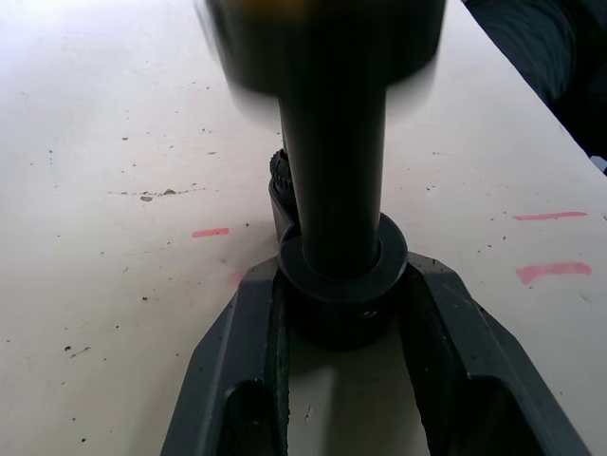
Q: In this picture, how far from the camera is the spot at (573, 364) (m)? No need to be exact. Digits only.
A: 0.09
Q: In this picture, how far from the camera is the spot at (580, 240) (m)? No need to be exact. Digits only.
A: 0.11
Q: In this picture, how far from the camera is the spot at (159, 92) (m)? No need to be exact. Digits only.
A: 0.18
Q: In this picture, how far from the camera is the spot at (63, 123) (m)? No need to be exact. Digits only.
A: 0.16
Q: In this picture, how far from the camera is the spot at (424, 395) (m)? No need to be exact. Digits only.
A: 0.07
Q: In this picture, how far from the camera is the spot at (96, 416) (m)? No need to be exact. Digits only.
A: 0.08
